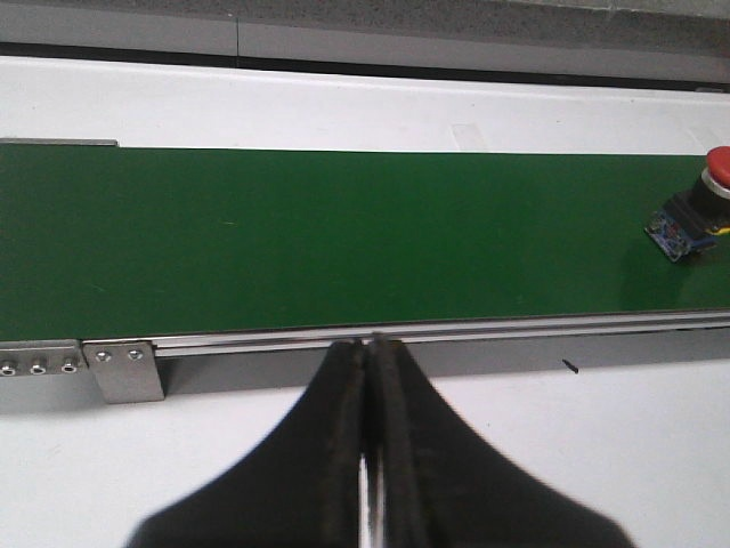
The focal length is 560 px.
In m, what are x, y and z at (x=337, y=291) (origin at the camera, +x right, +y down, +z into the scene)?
(-0.017, 0.025, 0.330)

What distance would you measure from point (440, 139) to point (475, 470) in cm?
49.9

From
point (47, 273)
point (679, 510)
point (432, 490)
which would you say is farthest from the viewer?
point (679, 510)

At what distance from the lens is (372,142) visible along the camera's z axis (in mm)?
532

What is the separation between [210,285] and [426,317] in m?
0.126

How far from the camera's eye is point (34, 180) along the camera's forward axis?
1.155ft

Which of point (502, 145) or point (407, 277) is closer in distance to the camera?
point (407, 277)

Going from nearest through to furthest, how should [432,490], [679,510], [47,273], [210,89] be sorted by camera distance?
1. [432,490]
2. [47,273]
3. [679,510]
4. [210,89]

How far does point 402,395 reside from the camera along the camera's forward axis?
91 millimetres

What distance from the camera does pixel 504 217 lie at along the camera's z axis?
15.46 inches

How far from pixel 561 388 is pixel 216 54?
1.469 feet

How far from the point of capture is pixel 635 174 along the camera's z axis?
446 mm

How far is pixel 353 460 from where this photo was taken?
78 millimetres

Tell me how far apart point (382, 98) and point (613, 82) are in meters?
0.285

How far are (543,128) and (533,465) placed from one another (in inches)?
14.10

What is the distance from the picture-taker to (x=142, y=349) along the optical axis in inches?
11.69

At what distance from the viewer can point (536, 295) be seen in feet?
1.150

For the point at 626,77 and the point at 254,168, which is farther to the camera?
the point at 626,77

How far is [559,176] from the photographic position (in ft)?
1.412

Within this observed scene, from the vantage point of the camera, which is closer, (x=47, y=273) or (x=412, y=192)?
(x=47, y=273)

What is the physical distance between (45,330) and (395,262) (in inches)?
7.71

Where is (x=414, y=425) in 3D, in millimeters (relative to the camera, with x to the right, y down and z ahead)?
(7, 26, 83)

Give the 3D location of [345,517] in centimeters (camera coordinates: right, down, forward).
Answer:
(-0.2, 3.1, 6.4)
